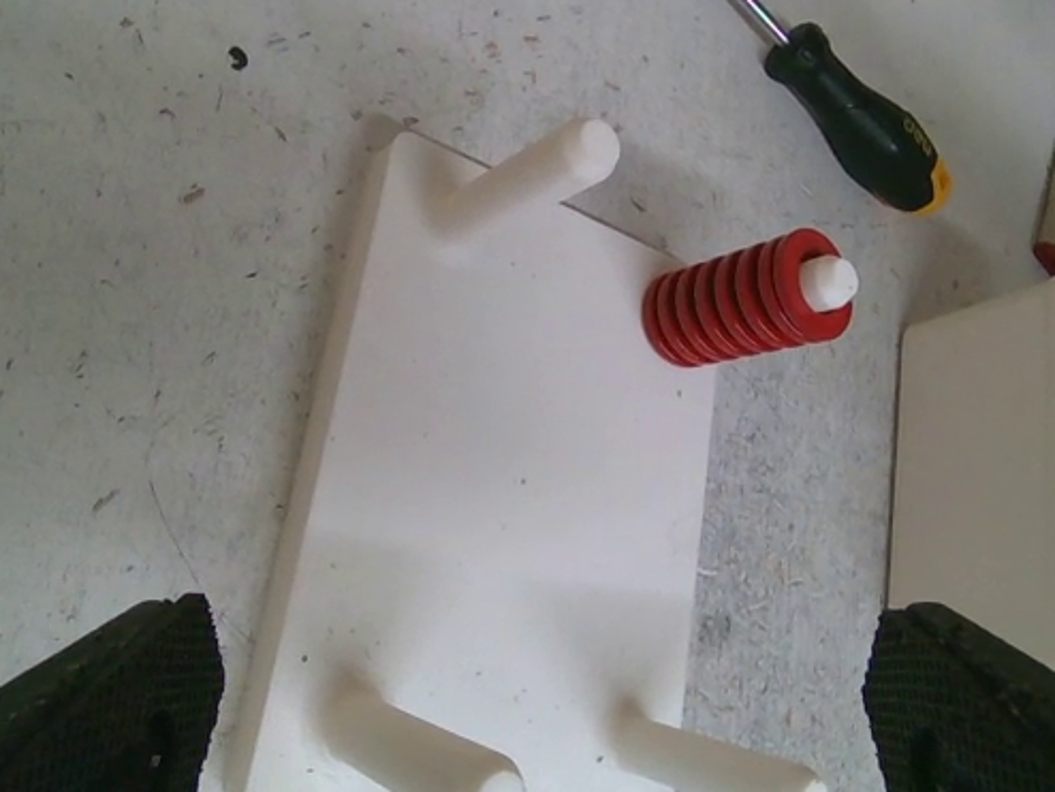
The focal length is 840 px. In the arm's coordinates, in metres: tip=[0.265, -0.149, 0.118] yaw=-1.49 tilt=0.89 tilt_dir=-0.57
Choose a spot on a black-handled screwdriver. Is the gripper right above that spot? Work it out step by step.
Black-handled screwdriver: pixel (883, 146)
Where the gripper would land: (271, 604)
Gap right in the picture: about 0.224 m
Gap up in the picture: about 0.163 m
Picture right, in the arm's axes = (cos(yaw), sin(yaw)) = (cos(-1.49), sin(-1.49)) = (0.081, -0.997)
Picture up, in the arm's axes = (-sin(yaw), cos(yaw)) = (0.997, 0.081)
Move = gap right * picture right + gap up * picture up = 0.224 * (0.081, -0.997) + 0.163 * (0.997, 0.081) = (0.181, -0.210) m
Target = tip + move = (0.265, -0.149) + (0.181, -0.210) = (0.446, -0.359) m
Length of the move = sqrt(0.181^2 + (-0.210)^2) = 0.277 m
Lined up (within 0.02 m)? 0.277 >= 0.02, so no
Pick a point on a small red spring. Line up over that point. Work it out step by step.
Small red spring: pixel (731, 306)
Where the gripper would land: (271, 604)
Gap right in the picture: about 0.104 m
Gap up in the picture: about 0.073 m
Picture right, in the arm's axes = (cos(yaw), sin(yaw)) = (cos(-1.49), sin(-1.49)) = (0.081, -0.997)
Picture up, in the arm's axes = (-sin(yaw), cos(yaw)) = (0.997, 0.081)
Move = gap right * picture right + gap up * picture up = 0.104 * (0.081, -0.997) + 0.073 * (0.997, 0.081) = (0.081, -0.098) m
Target = tip + move = (0.265, -0.149) + (0.081, -0.098) = (0.346, -0.247) m
Length of the move = sqrt(0.081^2 + (-0.098)^2) = 0.127 m
Lined up to begin with (within 0.02 m)? 0.127 >= 0.02, so no
